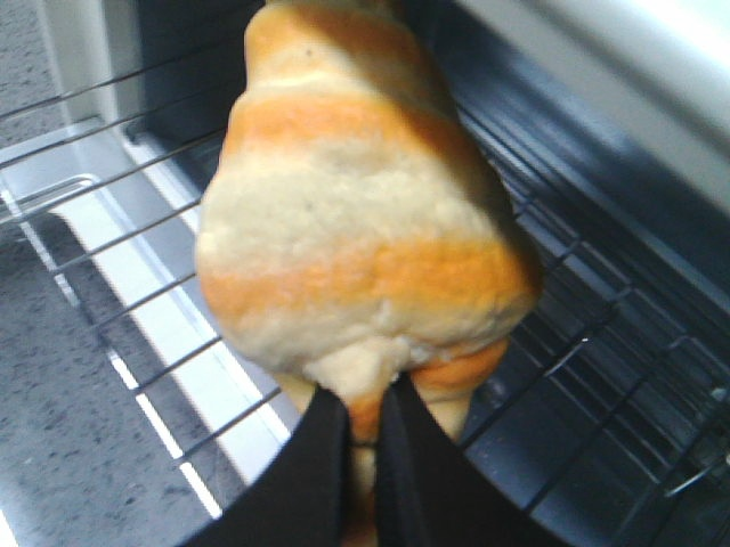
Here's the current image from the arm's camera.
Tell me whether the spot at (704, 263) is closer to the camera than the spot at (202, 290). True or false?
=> false
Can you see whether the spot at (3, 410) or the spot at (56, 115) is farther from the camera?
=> the spot at (56, 115)
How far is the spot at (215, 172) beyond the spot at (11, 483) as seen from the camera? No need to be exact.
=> 5cm
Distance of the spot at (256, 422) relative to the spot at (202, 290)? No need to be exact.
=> 10cm
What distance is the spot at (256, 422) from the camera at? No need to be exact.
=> 19cm
